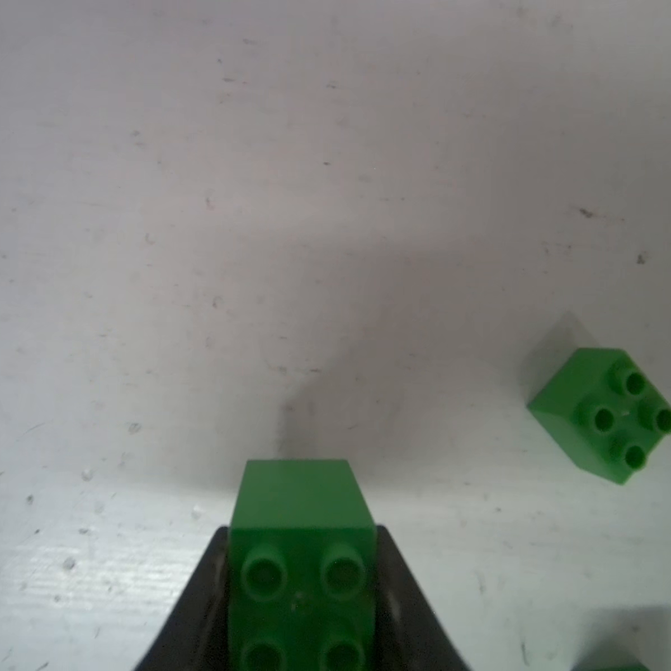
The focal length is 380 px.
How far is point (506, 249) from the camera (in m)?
0.15
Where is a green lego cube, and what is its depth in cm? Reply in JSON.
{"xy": [302, 527], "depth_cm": 8.4}
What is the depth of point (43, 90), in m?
0.13
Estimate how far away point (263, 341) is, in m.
0.14
